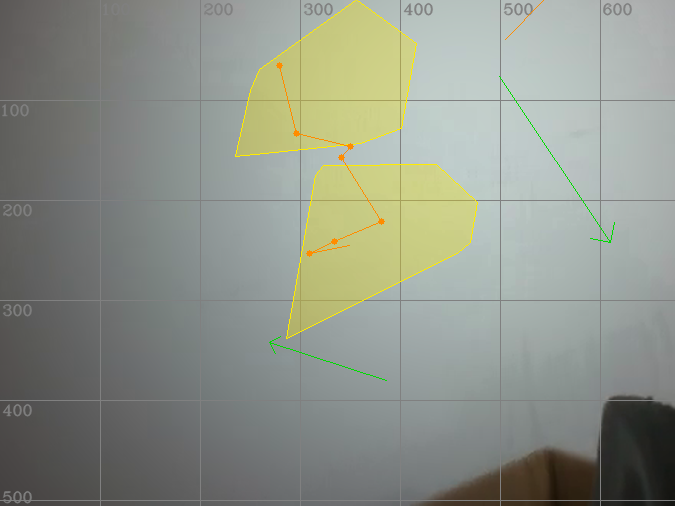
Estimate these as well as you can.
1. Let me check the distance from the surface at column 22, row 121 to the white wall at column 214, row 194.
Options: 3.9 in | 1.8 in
3.9 in
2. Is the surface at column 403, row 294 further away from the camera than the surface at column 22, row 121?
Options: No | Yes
Yes
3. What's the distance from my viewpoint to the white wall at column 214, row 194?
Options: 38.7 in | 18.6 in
18.6 in
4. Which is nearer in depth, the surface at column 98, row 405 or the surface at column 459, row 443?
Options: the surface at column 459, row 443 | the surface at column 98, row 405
the surface at column 98, row 405
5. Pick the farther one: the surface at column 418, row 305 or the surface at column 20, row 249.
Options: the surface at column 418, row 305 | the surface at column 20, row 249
the surface at column 418, row 305
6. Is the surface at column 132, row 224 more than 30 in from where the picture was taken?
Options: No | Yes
No
